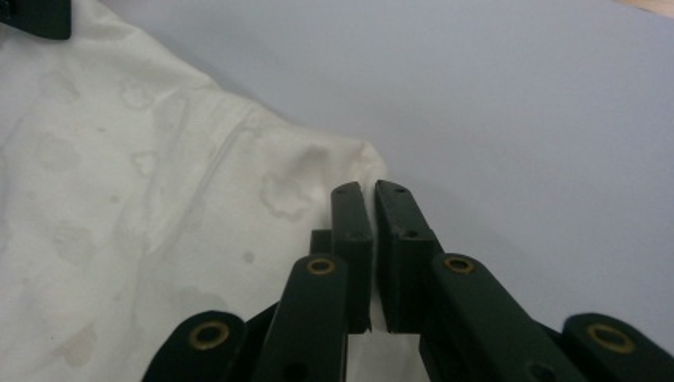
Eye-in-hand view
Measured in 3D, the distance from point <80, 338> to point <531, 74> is 24.5 centimetres.
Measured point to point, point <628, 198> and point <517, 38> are 11.8 centimetres apart.
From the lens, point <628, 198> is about 15.3 centimetres away.
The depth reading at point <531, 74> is 19.8 centimetres.
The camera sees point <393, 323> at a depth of 7.8 centimetres.
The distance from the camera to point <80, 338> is 11.4 centimetres.
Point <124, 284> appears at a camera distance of 12.8 centimetres.
